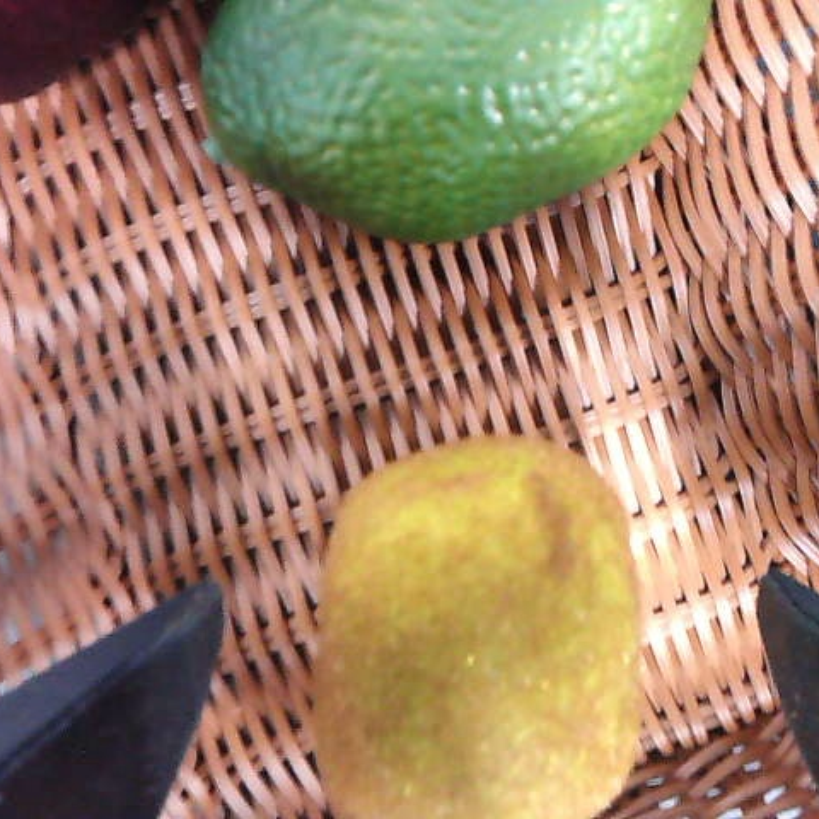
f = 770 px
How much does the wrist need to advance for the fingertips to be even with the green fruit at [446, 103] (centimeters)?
1.6
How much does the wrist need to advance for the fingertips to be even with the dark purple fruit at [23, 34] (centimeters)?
3.3
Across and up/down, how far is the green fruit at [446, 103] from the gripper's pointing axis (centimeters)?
0.8 to the left / 7.3 up
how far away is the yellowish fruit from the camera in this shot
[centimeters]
11.1
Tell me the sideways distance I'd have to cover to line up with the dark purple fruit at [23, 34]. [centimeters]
7.7 to the left
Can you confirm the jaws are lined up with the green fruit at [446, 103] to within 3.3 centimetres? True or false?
False
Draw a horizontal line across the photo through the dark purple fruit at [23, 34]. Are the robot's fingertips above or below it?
Below
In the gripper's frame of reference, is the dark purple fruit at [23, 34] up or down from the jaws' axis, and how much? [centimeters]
8.4 up
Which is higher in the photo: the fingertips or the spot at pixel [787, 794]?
The fingertips
